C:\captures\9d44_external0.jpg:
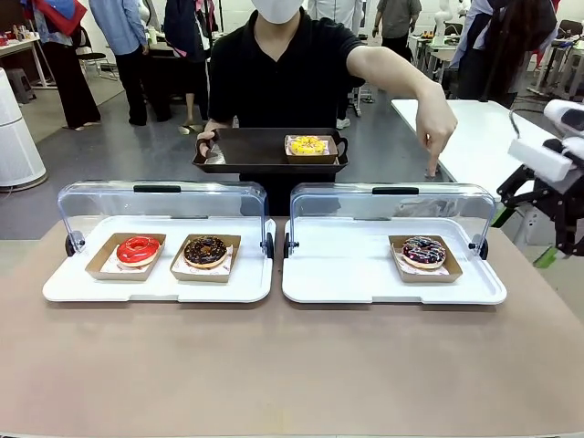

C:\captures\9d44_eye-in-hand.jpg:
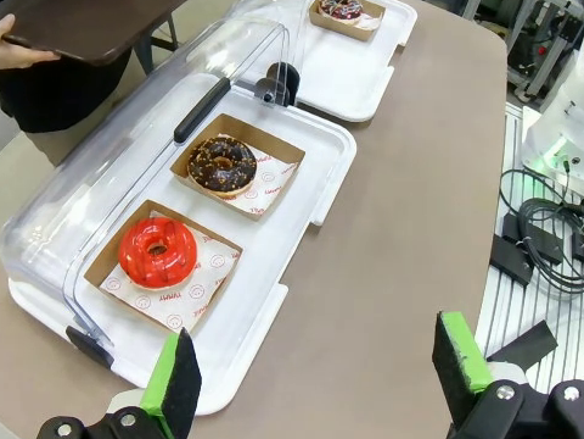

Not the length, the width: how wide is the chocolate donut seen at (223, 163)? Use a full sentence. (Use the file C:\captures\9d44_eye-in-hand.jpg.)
Width-wise, the chocolate donut seen at (223, 163) comes in at 3.6 inches.
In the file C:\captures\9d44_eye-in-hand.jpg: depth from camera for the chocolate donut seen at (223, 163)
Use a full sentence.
Along the camera's viewing axis, the chocolate donut seen at (223, 163) is 23.3 inches out.
